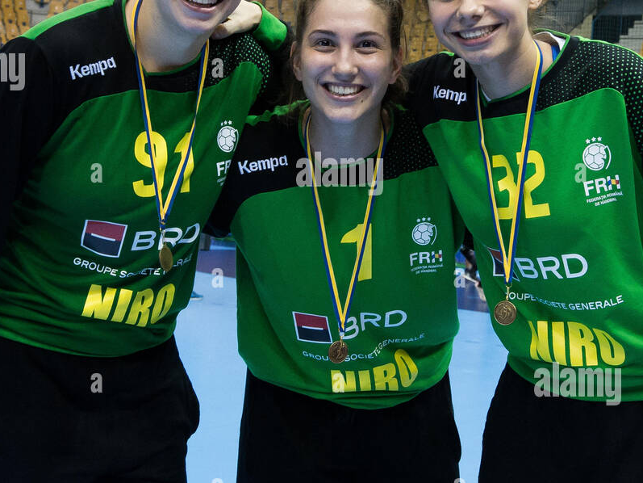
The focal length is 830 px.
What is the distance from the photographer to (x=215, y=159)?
217cm

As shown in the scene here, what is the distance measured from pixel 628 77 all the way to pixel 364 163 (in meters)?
0.72

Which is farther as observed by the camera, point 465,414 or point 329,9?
point 465,414

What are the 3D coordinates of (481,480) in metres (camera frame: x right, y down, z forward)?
(0.40, 0.59, 2.08)

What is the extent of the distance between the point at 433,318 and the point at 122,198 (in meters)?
0.87

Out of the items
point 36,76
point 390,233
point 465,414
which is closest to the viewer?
point 36,76

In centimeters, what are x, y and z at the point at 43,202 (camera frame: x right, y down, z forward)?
(-68, -10, 202)

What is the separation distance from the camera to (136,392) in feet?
7.07

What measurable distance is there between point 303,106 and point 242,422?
0.90 meters

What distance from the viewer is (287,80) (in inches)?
93.8

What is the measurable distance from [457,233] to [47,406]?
1.15 meters

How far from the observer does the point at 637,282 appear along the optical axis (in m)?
1.88

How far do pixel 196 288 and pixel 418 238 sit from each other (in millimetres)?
7827

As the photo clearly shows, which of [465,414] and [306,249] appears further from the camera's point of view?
[465,414]

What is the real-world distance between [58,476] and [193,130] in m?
0.91

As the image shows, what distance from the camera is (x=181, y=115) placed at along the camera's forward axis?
6.91 ft

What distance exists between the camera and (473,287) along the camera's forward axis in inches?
460

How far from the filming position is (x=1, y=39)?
658 inches

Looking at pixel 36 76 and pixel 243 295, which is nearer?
pixel 36 76

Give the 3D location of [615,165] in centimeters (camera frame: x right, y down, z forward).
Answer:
(66, -17, 184)

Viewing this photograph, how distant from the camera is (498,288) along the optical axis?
2.05 meters

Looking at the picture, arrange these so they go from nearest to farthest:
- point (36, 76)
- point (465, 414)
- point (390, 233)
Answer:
point (36, 76) < point (390, 233) < point (465, 414)

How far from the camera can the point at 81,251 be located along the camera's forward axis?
2.04m
